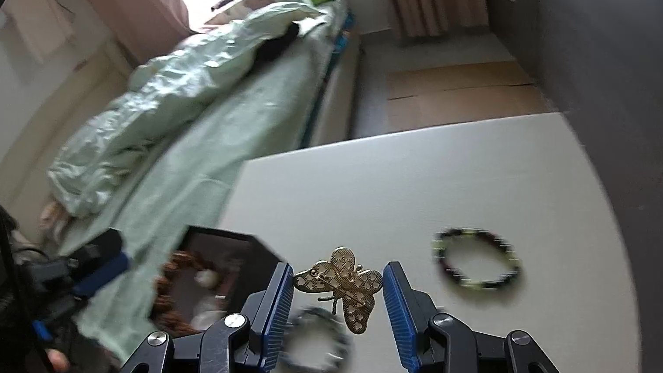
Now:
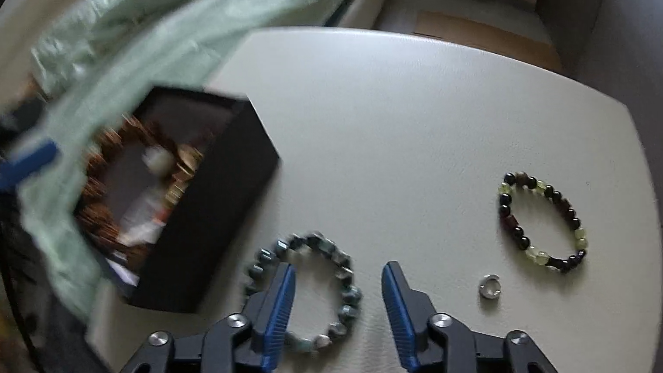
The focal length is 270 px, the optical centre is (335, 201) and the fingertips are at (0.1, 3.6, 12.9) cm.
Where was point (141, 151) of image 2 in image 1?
[193, 273]
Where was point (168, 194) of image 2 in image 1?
[218, 298]
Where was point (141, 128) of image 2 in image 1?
[189, 257]
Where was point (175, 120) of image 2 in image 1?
[210, 249]
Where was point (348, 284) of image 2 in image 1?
[340, 331]
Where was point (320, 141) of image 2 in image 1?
[310, 244]
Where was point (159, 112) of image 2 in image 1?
[197, 244]
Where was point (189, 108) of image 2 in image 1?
[218, 241]
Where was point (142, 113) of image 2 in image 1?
[185, 247]
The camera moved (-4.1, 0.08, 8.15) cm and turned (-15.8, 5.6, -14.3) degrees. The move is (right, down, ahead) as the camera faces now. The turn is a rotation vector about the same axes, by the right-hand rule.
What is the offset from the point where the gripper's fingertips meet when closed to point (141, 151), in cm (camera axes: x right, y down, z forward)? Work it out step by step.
Same point in image 1: (193, 273)
Lens distortion: too large to triangulate
Estimated depth ~ 14.0 cm
Right of the camera ~ -12.7 cm
Down from the camera ~ -3.3 cm
Offset = (right, down, depth) - fingertips = (-12.7, -3.3, 14.0) - (0.1, 3.6, 12.9) = (-12.8, -6.9, 1.1) cm
If I closed now, would that point be between the fingertips? no
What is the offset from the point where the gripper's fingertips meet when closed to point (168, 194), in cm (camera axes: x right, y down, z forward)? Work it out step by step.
Same point in image 1: (218, 298)
Lens distortion: too large to triangulate
Estimated depth ~ 14.1 cm
Right of the camera ~ -10.2 cm
Down from the camera ~ -0.5 cm
Offset = (right, down, depth) - fingertips = (-10.2, -0.5, 14.1) - (0.1, 3.6, 12.9) = (-10.3, -4.1, 1.2) cm
If I closed now, would that point be between the fingertips? no
